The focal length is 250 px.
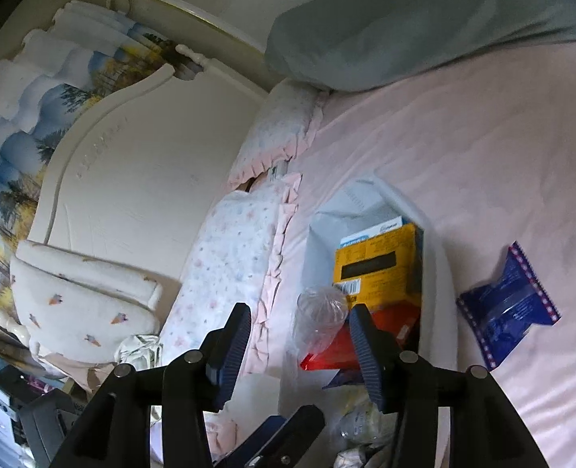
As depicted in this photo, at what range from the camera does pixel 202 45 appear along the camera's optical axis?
3.257ft

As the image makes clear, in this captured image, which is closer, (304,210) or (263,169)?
(304,210)

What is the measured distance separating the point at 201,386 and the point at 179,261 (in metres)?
0.786

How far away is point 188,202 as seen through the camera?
2.778ft

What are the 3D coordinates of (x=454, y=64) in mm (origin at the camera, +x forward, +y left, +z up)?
(330, -324, 346)

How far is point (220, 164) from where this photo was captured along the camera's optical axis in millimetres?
960

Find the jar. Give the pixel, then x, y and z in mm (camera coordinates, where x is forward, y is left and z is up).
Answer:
(321, 317), at (214, -29, -74)

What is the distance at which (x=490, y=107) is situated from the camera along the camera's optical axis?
0.787 feet

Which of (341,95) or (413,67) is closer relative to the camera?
(413,67)

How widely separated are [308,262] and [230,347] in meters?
0.232

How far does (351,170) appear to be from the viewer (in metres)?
0.463

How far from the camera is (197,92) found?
97.0cm

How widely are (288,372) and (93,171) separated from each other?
88.4cm

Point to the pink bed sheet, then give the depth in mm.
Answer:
(474, 140), 254 mm

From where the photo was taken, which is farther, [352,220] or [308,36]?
[308,36]

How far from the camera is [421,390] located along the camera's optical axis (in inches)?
2.16

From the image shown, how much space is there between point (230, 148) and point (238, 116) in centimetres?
20.2

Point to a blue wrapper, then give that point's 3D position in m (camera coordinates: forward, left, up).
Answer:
(508, 305), at (0.136, -0.178, -0.056)

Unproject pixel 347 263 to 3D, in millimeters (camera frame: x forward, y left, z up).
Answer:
(257, -62, -31)

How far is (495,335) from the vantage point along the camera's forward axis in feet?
0.457
